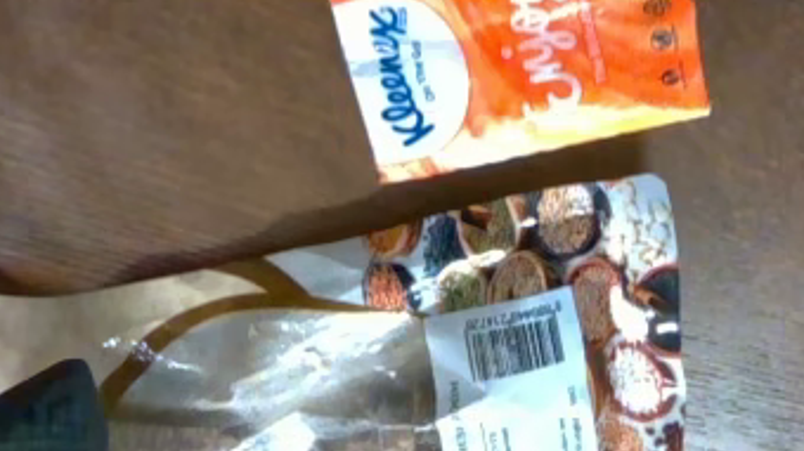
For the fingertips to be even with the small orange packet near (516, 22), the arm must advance 8cm.
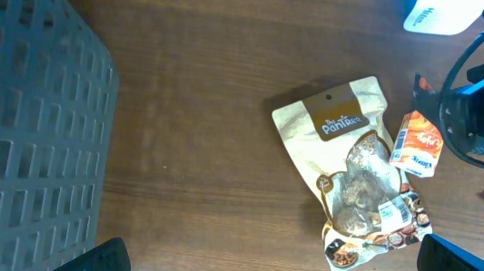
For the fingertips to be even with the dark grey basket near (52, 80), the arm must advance 18cm.
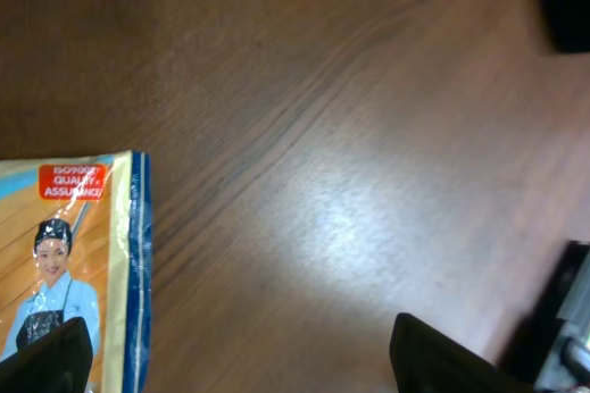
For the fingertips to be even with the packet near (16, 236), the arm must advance 6cm.
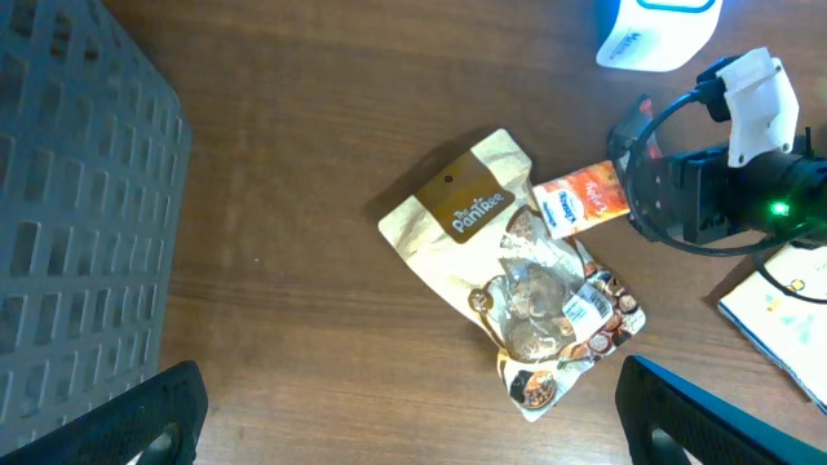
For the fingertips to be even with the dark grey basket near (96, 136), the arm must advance 18cm.
